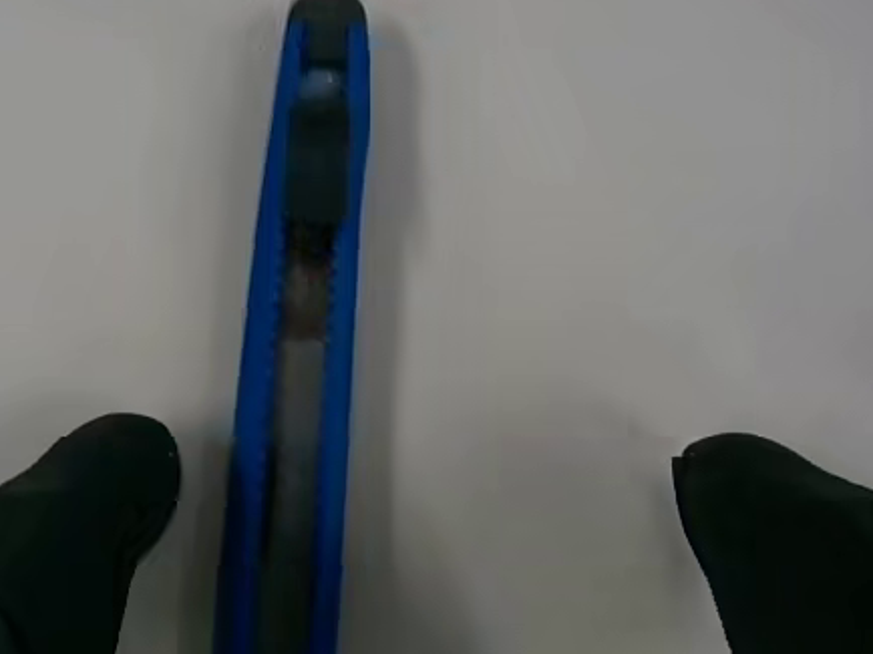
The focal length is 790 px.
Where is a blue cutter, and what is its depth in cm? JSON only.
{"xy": [282, 544], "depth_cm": 10.1}
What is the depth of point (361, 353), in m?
0.113
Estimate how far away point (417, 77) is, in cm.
12.8
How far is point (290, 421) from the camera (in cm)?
10.7
